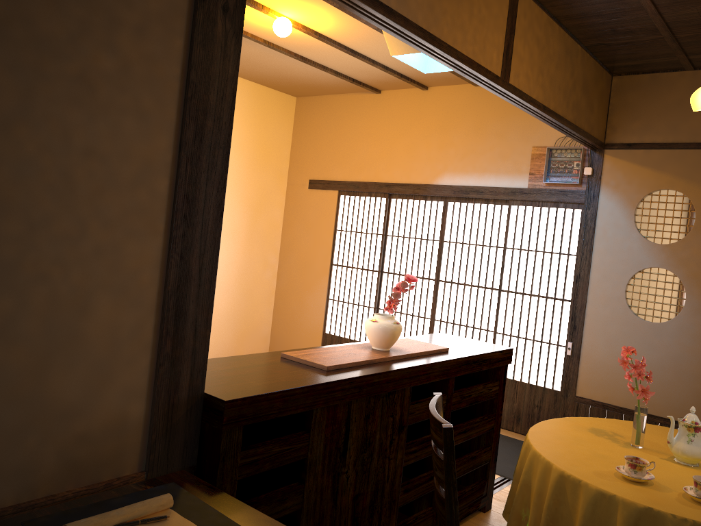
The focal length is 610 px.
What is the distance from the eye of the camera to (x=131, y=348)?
1757 millimetres

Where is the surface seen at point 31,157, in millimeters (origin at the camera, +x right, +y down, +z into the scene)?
(-783, -217, 1492)

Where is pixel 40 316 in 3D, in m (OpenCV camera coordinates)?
(-0.79, 0.18, 1.55)

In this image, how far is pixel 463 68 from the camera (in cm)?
313

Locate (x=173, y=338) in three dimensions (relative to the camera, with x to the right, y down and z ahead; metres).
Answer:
(-0.54, 0.28, 1.85)

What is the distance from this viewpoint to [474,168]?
18.4 ft

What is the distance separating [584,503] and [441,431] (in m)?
0.74

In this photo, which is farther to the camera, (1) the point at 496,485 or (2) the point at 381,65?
(2) the point at 381,65

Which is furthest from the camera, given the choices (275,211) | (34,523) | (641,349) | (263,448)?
(275,211)

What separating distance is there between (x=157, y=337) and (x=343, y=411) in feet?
2.91

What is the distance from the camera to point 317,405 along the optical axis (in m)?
2.25

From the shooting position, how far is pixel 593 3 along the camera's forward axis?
358 cm

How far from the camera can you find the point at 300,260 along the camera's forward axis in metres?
6.92

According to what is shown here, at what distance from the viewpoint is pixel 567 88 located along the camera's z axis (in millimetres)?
4160

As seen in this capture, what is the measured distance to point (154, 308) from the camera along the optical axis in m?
1.80

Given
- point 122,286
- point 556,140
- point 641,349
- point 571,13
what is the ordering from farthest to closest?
point 556,140 → point 641,349 → point 571,13 → point 122,286

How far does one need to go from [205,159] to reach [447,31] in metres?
1.57

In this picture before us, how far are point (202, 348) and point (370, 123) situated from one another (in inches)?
188

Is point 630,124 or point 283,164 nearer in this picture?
point 630,124

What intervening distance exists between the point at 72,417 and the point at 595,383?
4.23 m

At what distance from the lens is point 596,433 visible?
9.81 ft

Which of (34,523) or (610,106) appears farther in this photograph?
(610,106)

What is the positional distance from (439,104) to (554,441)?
3.84 metres
